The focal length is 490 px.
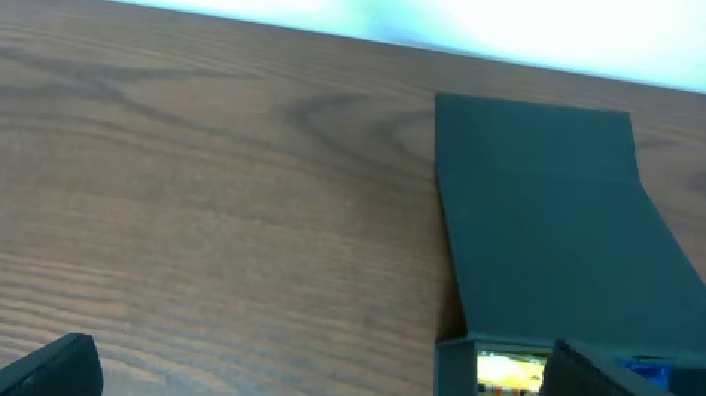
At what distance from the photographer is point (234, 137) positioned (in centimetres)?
45.1

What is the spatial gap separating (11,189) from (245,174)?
0.681 feet

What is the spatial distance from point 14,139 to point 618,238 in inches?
21.47

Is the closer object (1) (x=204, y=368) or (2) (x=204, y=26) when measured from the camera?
(1) (x=204, y=368)

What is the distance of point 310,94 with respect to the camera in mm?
476

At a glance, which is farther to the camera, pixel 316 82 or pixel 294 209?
pixel 316 82

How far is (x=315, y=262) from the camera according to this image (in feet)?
1.38

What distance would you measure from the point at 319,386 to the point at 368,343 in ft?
0.17

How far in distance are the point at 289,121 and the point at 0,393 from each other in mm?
411

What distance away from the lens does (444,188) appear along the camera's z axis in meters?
0.44

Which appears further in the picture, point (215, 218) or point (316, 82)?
point (316, 82)

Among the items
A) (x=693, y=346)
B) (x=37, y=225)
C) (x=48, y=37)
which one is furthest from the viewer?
(x=48, y=37)

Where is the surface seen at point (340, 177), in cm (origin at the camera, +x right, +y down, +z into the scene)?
(-1.3, -1.9, 45.1)

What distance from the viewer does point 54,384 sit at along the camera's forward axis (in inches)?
3.04

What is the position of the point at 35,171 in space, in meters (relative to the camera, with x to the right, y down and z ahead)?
(-0.287, -0.024, 0.414)

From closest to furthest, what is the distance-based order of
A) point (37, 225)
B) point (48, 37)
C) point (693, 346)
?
point (693, 346) → point (37, 225) → point (48, 37)

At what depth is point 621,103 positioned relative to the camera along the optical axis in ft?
1.70

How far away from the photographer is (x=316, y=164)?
452 mm

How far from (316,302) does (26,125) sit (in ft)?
1.04

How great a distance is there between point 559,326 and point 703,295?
132 millimetres

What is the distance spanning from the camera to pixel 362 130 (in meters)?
0.47

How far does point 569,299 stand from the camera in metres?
0.37

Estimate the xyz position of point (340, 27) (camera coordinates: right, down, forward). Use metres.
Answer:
(-0.014, -0.180, 0.509)
